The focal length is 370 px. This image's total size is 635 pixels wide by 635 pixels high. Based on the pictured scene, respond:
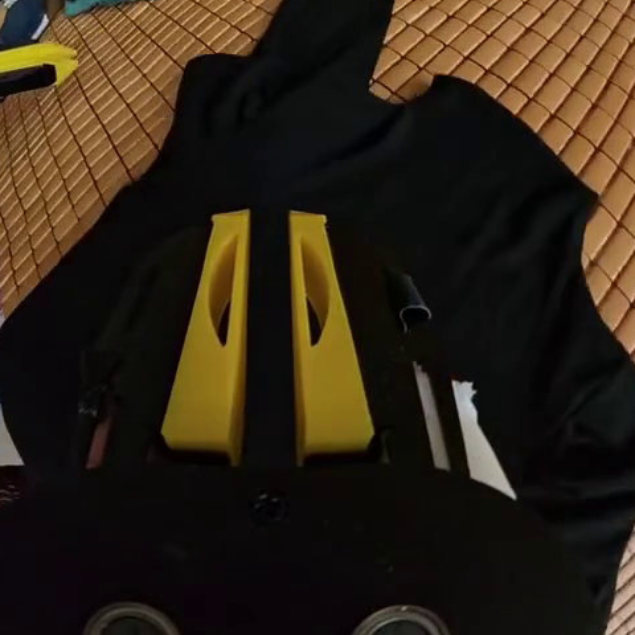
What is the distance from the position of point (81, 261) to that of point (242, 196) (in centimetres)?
18.0

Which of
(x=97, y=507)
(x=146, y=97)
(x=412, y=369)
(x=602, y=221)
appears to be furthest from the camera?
(x=146, y=97)

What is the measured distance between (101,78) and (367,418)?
515 millimetres

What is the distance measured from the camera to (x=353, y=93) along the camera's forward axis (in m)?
0.271

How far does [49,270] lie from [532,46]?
537mm

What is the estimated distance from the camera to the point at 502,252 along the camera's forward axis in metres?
0.244

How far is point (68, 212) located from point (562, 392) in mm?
482

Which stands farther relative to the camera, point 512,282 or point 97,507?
point 512,282

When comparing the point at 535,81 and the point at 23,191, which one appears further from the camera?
the point at 23,191

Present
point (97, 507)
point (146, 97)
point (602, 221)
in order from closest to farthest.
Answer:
point (97, 507), point (602, 221), point (146, 97)

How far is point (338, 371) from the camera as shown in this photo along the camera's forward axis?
75 millimetres

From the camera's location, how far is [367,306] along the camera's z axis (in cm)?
8.6

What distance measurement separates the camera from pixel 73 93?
1.192ft

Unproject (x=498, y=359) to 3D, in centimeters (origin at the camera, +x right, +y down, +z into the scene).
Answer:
(12.4, 3.3, 24.4)

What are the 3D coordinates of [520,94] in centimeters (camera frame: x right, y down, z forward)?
(18.0, -17.3, 24.9)

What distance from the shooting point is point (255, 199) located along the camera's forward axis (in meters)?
0.279

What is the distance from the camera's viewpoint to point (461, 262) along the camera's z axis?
0.250 m

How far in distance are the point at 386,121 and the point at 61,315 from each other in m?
0.352

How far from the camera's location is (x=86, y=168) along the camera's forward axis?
0.337 meters

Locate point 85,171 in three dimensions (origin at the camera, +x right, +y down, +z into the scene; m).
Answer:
(-0.261, -0.152, 0.337)

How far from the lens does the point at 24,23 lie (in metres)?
0.374

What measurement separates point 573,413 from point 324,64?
348 millimetres

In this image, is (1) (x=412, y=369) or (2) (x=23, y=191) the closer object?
(1) (x=412, y=369)
